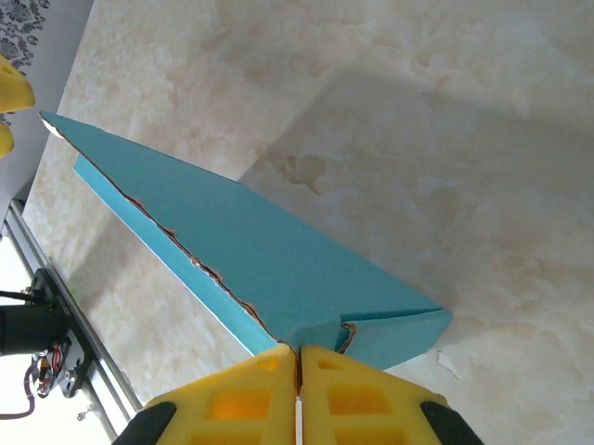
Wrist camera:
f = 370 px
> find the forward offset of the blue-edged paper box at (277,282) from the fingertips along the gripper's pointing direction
33 mm
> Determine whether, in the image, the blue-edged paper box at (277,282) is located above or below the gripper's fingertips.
above
